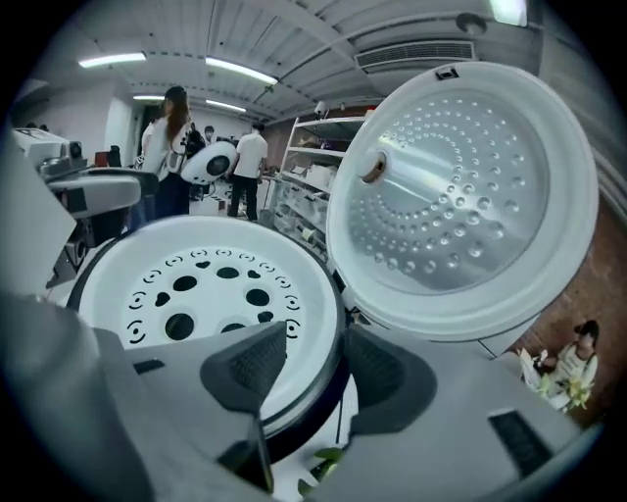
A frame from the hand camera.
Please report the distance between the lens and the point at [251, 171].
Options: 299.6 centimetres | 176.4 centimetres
176.4 centimetres
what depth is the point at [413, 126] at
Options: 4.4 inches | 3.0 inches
4.4 inches
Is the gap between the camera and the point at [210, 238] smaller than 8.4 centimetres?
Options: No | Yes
No
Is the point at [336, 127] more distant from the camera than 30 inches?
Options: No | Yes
Yes
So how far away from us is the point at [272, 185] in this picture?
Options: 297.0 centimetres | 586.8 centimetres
297.0 centimetres
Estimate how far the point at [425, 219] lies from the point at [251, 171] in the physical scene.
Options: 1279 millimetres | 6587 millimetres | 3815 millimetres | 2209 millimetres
2209 millimetres
